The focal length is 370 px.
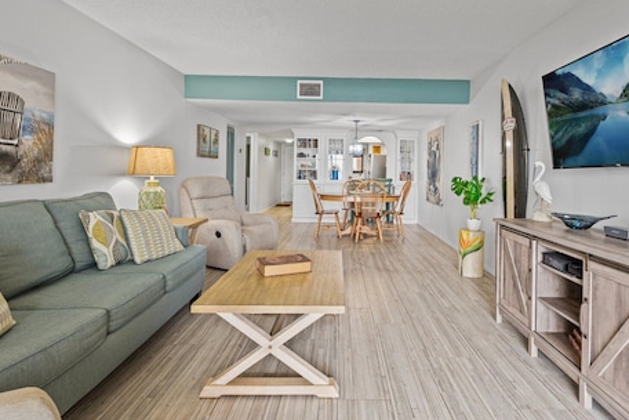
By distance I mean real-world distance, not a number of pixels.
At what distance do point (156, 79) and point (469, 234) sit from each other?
12.8 ft

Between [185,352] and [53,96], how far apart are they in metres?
2.13

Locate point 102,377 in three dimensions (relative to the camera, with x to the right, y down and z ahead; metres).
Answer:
(-1.01, 0.79, 1.95)

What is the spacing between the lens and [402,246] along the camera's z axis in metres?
5.56

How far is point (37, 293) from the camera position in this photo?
2.15m

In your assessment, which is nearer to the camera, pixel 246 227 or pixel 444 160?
pixel 246 227

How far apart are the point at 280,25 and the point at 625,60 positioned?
2.51 metres

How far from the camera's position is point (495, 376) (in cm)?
208

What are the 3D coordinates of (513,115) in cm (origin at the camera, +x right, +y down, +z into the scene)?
(182, -86, 317)

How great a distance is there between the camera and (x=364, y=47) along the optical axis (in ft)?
11.8

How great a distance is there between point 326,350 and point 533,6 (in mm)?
2855

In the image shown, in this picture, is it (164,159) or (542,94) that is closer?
(542,94)

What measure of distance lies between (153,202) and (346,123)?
4.24 metres

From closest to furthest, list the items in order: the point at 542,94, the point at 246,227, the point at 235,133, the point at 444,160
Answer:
the point at 542,94
the point at 246,227
the point at 444,160
the point at 235,133

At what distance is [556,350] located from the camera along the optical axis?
2.04m

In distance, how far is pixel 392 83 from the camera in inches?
188

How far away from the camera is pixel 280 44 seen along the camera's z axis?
11.8 ft

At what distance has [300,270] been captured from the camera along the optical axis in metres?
2.33

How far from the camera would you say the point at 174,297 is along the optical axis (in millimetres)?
2694

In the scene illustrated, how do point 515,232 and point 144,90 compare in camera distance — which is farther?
point 144,90

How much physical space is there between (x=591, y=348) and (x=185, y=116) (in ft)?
16.4

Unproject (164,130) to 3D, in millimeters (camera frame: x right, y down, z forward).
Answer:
(-1794, -982, 4607)

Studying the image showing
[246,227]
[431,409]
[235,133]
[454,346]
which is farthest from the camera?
[235,133]
